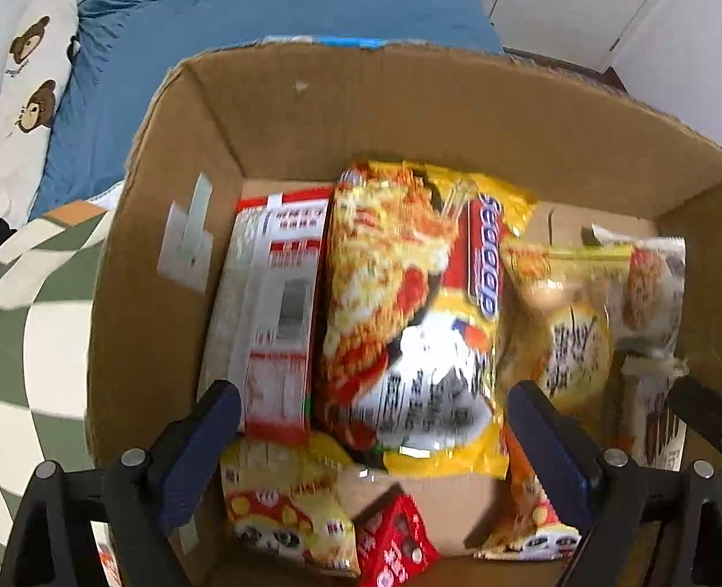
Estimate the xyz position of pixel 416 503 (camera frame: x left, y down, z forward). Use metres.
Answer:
(-0.031, 0.120, 0.176)

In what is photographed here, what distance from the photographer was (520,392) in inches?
3.82

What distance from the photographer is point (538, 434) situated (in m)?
0.083

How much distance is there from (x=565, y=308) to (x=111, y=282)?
0.197m

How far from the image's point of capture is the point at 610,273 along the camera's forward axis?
0.161m

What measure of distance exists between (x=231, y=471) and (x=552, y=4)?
1.835 meters

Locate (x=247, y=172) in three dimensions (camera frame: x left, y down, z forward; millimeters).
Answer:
(66, -70, 191)

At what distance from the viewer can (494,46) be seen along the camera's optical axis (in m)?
0.715

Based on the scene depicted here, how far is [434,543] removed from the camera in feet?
0.561

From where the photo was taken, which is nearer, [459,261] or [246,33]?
[459,261]

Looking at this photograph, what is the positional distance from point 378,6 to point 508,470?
100.1cm

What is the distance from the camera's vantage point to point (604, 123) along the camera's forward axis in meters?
0.124

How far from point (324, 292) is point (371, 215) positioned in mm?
43

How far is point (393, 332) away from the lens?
15.3 cm

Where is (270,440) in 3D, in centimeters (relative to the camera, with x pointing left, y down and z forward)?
(3.9, 6.4, 14.2)

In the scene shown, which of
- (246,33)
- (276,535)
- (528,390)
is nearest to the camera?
(528,390)

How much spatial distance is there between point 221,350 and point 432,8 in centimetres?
100.1

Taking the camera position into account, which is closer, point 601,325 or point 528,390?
point 528,390

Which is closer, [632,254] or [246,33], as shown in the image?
[632,254]

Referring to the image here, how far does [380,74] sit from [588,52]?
199.9 centimetres

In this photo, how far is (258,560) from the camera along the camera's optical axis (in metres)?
0.155

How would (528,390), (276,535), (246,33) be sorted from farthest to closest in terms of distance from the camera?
(246,33), (276,535), (528,390)

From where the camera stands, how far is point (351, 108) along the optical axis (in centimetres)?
13.8
